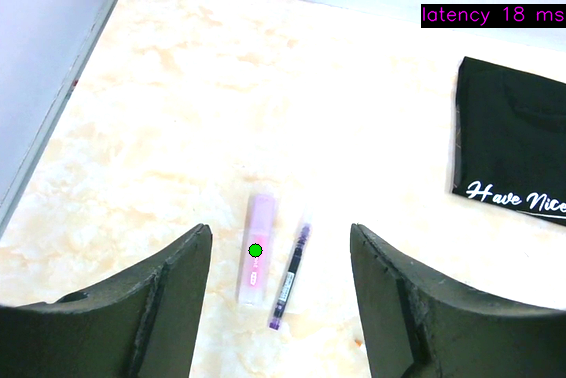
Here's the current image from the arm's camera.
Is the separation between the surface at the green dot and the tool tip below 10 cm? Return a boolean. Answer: false
